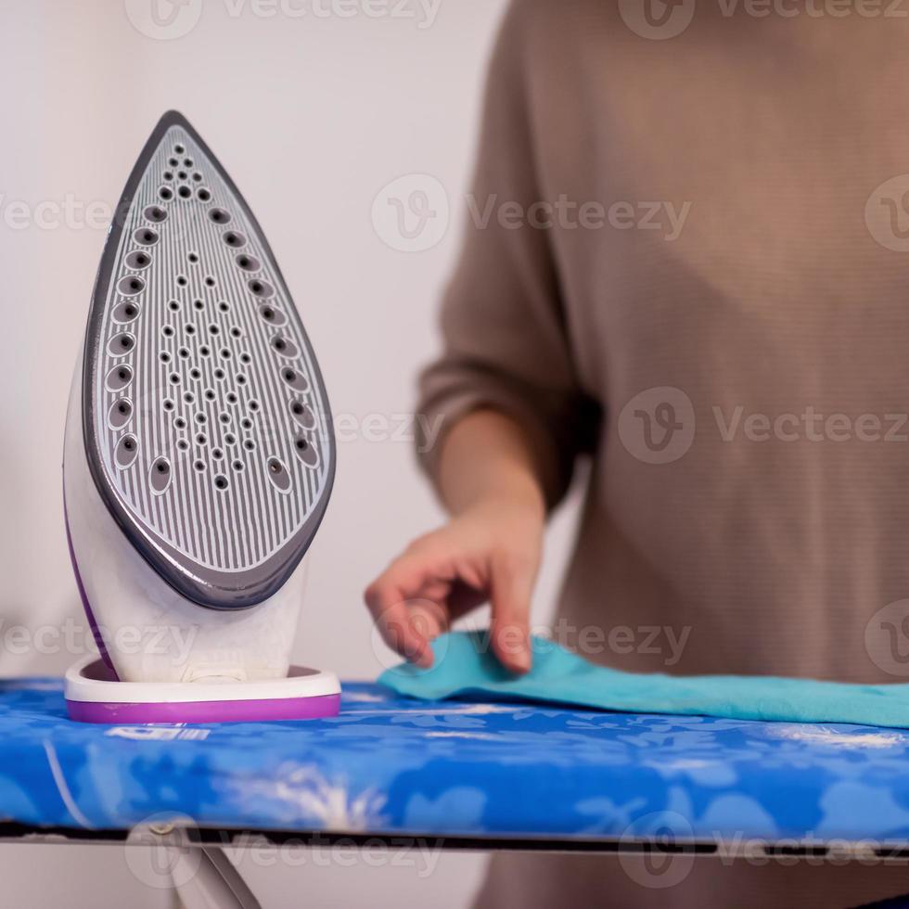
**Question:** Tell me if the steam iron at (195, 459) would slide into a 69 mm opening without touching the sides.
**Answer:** No

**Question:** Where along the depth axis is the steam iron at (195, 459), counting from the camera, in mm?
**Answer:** I'd estimate 768 mm.

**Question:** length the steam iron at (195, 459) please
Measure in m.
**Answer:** That's around 0.29 m.

